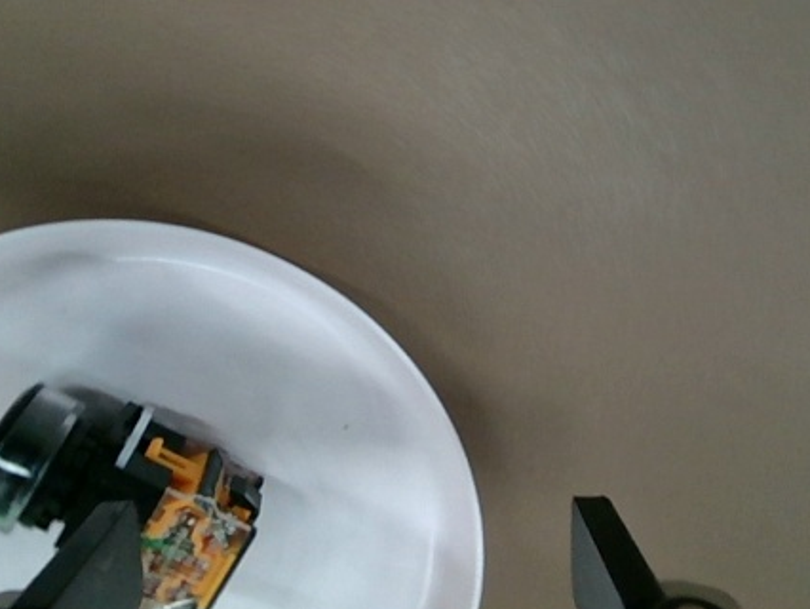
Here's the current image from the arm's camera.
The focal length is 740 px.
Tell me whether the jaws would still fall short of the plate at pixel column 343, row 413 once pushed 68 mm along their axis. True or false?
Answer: false
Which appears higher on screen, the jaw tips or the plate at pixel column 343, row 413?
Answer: the plate at pixel column 343, row 413
